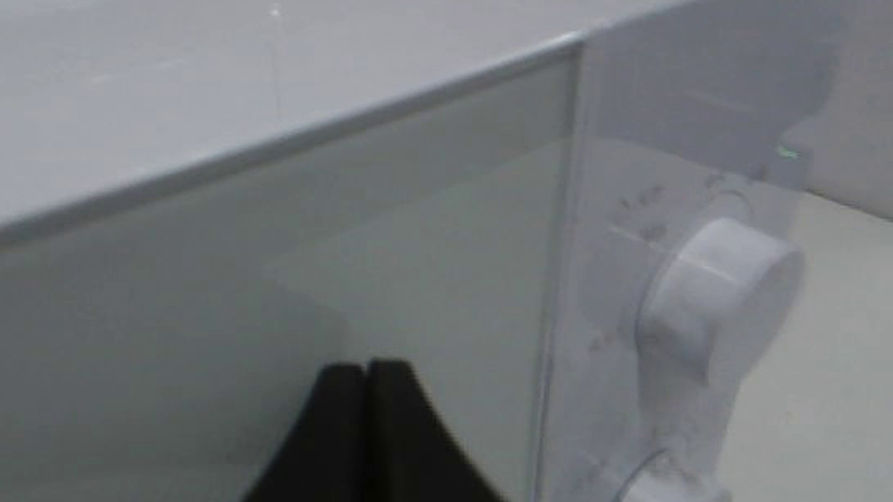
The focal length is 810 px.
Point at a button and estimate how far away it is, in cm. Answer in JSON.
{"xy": [716, 306], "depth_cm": 15.0}
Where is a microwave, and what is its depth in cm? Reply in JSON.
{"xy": [43, 392], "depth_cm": 9.3}
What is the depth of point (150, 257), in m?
0.095
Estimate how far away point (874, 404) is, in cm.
39.4
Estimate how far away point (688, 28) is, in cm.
14.1
